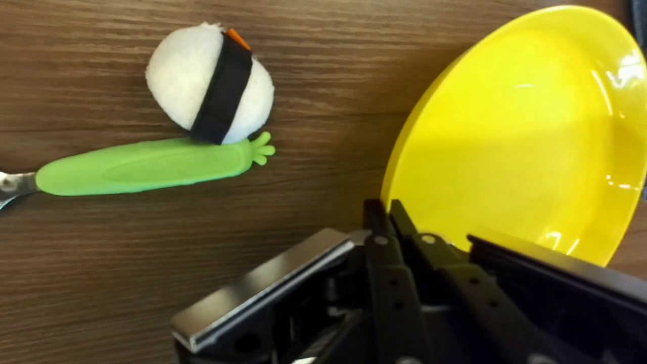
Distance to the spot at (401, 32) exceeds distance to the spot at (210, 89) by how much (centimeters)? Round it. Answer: ~5 centimeters
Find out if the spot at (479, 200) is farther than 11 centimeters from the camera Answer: yes
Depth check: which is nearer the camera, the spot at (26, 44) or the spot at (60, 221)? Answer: the spot at (26, 44)
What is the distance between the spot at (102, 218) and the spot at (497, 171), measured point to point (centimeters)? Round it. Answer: ~21 centimeters
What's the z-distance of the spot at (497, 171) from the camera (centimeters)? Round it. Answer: ~22 centimeters
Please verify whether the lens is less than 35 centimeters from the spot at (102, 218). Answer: yes
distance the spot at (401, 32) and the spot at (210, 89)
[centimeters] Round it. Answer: ~10 centimeters
